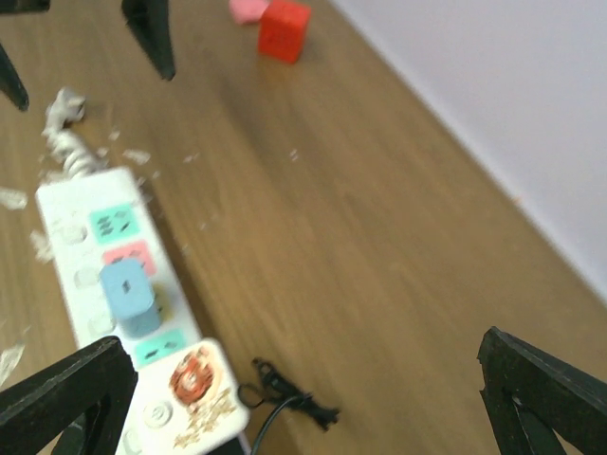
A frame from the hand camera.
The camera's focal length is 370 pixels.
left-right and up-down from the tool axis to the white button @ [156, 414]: 7.9 cm left, 10.2 cm down.
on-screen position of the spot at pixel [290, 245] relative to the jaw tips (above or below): Above.
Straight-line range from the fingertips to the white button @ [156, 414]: 14.2 cm.
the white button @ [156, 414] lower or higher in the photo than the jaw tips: Lower.
